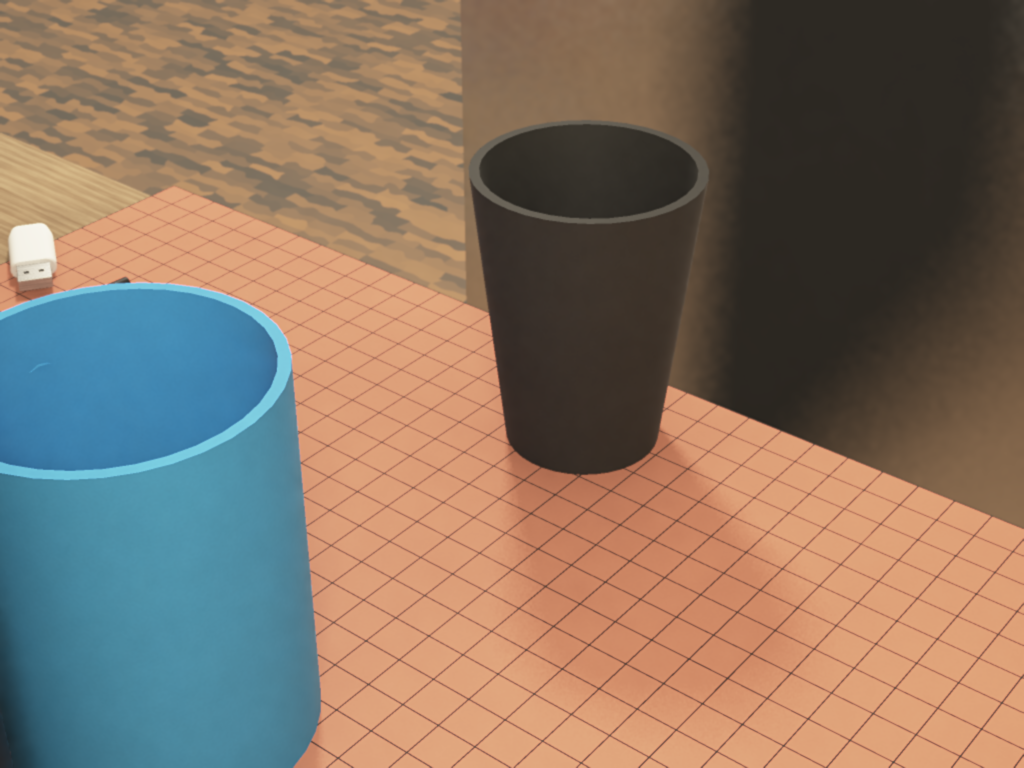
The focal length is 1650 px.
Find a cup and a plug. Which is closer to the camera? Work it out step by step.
Cup: pixel (586, 283), depth ≈ 45.4 cm
Plug: pixel (32, 256), depth ≈ 60.1 cm
Compare the depths: 45.4 < 60.1
Closer: cup
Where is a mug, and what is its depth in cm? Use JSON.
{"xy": [155, 552], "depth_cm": 33.9}
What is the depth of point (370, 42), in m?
2.860
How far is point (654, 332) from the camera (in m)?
0.473
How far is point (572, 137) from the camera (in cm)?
49.8
